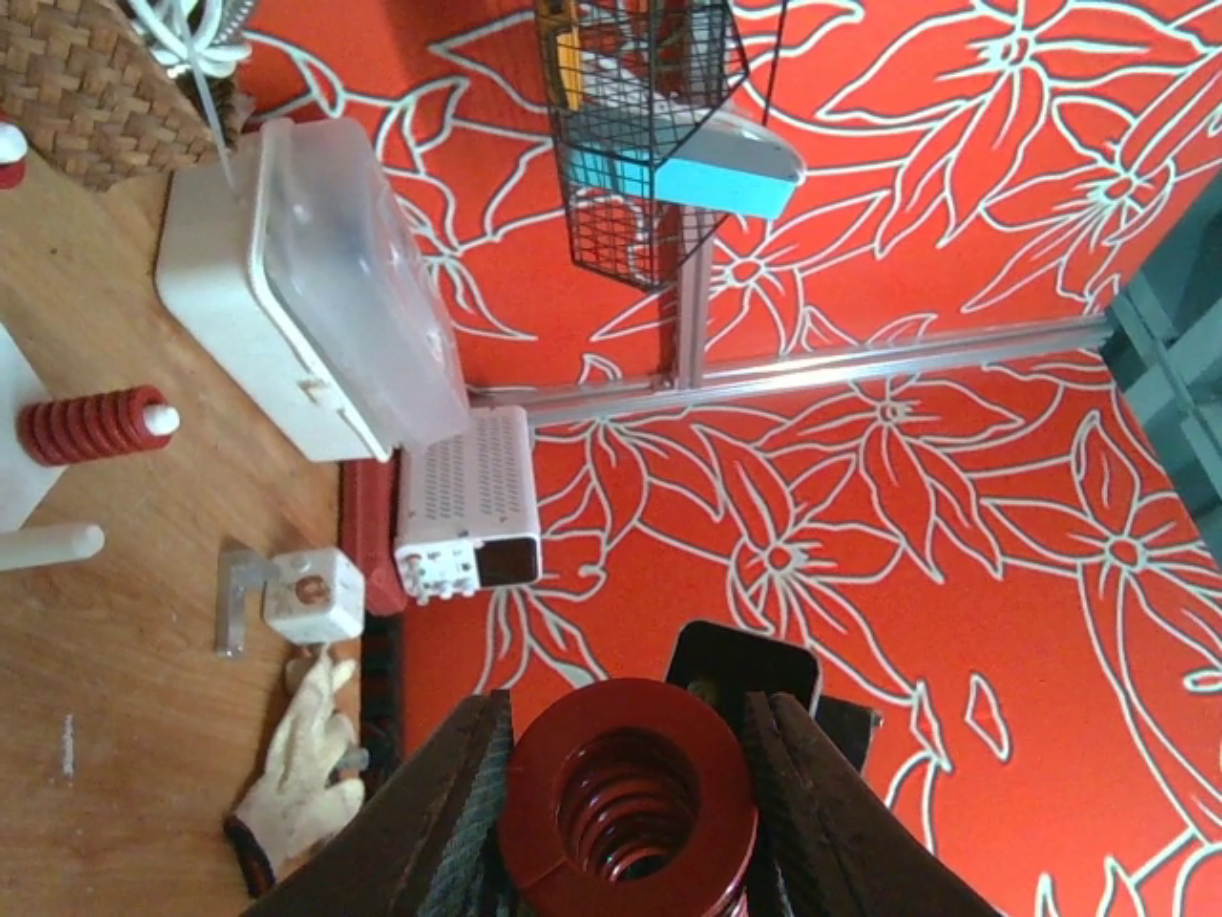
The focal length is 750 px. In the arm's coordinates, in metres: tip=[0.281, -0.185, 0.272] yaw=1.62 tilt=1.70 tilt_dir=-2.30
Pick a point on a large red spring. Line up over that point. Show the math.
Large red spring: at (69, 430)
Going straight down, the gripper lands at: (629, 729)
Error right in the picture ≈ -0.166 m
Error up in the picture ≈ 0.189 m
Picture right, in the arm's axes = (cos(yaw), sin(yaw)) = (cos(1.62), sin(1.62)) = (-0.049, 0.999)
Picture up, in the arm's axes = (-sin(yaw), cos(yaw)) = (-0.999, -0.049)
Move = error right × picture right + error up × picture up = -0.166 × (-0.049, 0.999) + 0.189 × (-0.999, -0.049) = (-0.181, -0.175) m
Target = tip + move = (0.281, -0.185) + (-0.181, -0.175) = (0.100, -0.360) m
Length of the move = √((-0.181)² + (-0.175)²) = 0.252 m
Already lined up (within 0.02 m)? 0.252 ≥ 0.02, so no
